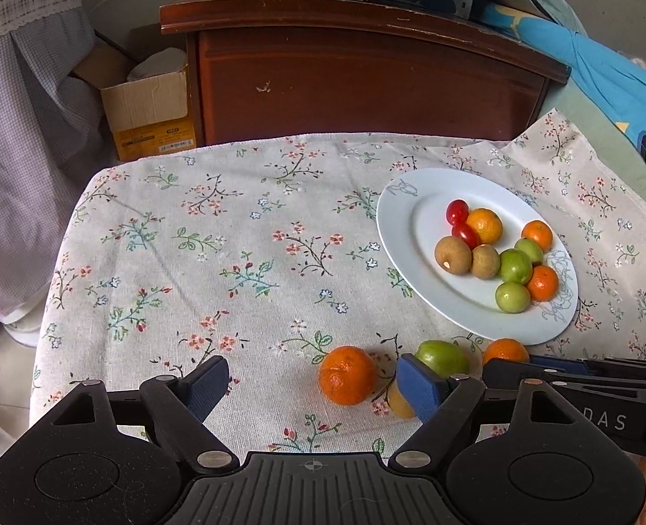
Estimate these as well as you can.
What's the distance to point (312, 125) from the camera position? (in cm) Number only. 34.8
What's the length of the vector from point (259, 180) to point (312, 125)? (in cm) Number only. 9.8
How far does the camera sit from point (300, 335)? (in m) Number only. 0.210
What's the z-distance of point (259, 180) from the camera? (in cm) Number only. 30.5
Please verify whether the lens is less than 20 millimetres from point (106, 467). No
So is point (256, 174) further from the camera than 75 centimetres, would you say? No
